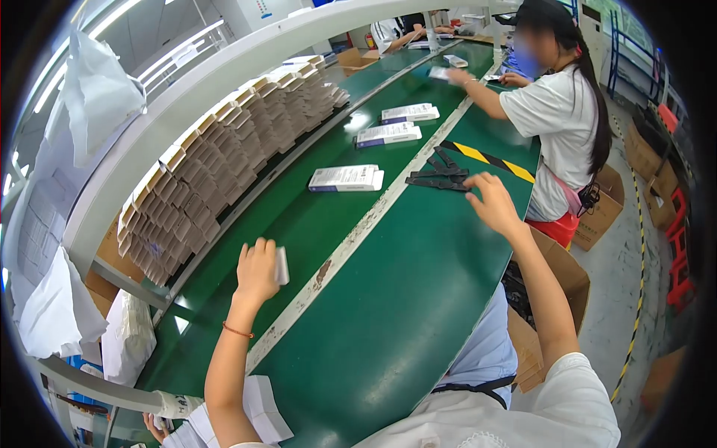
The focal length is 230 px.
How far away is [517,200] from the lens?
17.46 inches

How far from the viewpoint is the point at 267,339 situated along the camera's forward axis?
0.442m

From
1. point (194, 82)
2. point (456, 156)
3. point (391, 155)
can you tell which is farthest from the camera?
point (391, 155)

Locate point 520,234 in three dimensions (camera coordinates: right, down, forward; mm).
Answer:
(257, 6, 285)

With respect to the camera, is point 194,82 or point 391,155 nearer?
point 194,82

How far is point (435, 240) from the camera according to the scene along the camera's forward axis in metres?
0.481

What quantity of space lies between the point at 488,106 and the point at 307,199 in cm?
63.3

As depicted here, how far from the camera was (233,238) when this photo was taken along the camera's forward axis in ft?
2.321

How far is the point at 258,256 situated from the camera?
1.233 ft

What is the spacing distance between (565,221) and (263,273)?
3.616 feet

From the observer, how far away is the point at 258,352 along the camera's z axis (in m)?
0.428

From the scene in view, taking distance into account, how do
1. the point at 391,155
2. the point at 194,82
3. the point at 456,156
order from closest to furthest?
the point at 194,82
the point at 456,156
the point at 391,155

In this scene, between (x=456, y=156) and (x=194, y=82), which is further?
(x=456, y=156)

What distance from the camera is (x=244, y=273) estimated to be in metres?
0.345

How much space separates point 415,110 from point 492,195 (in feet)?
1.808

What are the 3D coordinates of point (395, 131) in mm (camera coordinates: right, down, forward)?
(136, -317, 682)

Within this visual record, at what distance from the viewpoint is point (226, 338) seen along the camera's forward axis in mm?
272

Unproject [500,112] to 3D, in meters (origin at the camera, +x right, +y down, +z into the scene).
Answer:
(0.447, -0.357, 0.522)

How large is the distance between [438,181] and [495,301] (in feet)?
1.279

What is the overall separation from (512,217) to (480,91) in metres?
0.498

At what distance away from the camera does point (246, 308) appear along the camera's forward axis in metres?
0.304

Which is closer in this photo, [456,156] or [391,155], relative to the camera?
[456,156]

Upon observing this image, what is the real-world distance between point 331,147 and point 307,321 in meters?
0.590
